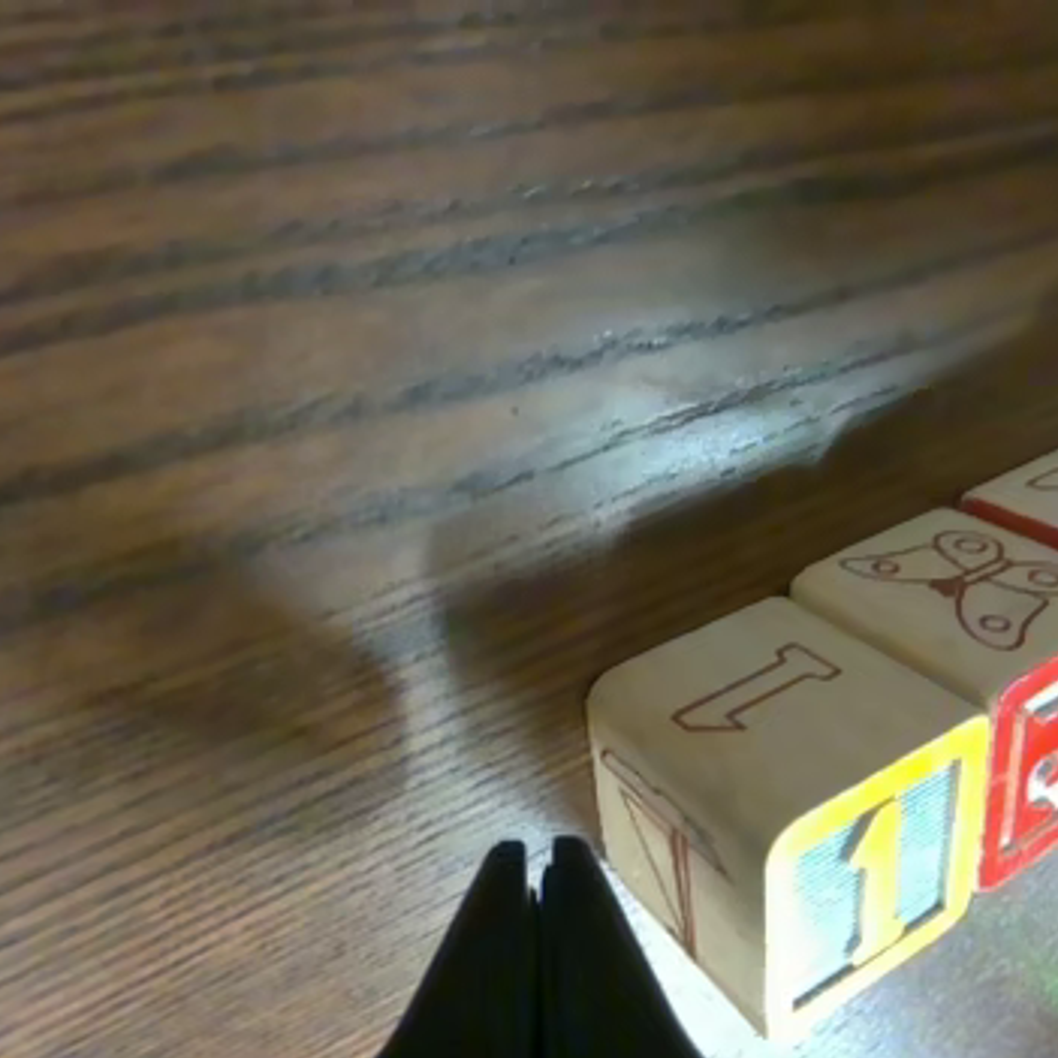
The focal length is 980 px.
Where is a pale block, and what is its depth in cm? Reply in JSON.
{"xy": [791, 758], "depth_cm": 9.5}
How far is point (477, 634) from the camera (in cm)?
10.1
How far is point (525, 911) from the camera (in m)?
0.080
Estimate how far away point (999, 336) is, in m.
0.127
